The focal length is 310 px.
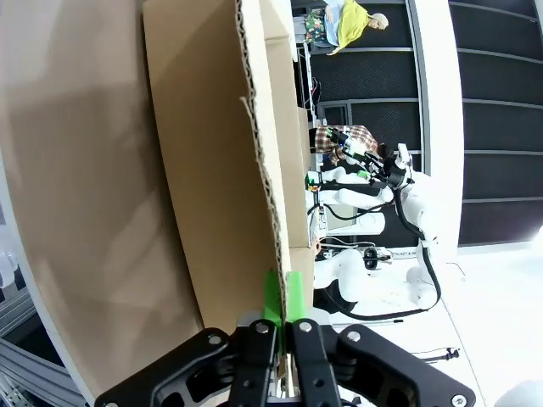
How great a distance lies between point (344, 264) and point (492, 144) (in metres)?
4.681

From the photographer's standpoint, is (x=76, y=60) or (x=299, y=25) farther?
(x=299, y=25)

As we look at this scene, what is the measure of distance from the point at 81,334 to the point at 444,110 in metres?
5.182

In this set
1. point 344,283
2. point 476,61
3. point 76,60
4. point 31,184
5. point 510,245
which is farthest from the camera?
point 510,245

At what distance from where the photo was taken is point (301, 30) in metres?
2.637

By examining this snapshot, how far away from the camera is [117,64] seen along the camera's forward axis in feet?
0.589

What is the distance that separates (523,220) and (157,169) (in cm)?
637.0

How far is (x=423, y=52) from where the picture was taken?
12.954 feet

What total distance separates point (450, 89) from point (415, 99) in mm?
635

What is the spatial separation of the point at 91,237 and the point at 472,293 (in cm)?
483.2

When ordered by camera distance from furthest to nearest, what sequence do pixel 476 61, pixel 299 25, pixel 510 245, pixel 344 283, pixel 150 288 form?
1. pixel 510 245
2. pixel 476 61
3. pixel 299 25
4. pixel 344 283
5. pixel 150 288

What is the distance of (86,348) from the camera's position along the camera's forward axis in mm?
146

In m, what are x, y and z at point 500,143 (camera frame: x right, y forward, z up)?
(3.868, 4.105, 1.089)

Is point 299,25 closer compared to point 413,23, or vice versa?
point 299,25

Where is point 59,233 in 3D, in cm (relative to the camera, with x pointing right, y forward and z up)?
(-11.2, 13.5, -1.3)

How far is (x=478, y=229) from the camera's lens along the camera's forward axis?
4.612m

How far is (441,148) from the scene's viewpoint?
14.300ft

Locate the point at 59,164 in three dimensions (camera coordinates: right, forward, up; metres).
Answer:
(-0.113, 0.136, 0.023)

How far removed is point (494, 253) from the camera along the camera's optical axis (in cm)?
450.4

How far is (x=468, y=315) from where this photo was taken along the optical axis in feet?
10.870

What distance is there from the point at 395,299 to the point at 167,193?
114.2 centimetres

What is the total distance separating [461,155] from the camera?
14.161 feet
